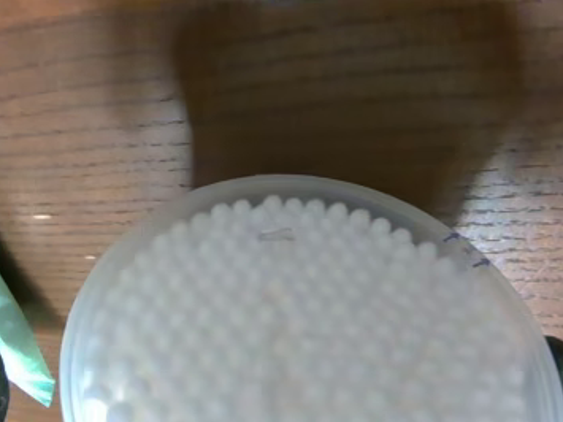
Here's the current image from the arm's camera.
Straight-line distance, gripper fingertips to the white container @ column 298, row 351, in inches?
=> About 0.7in.
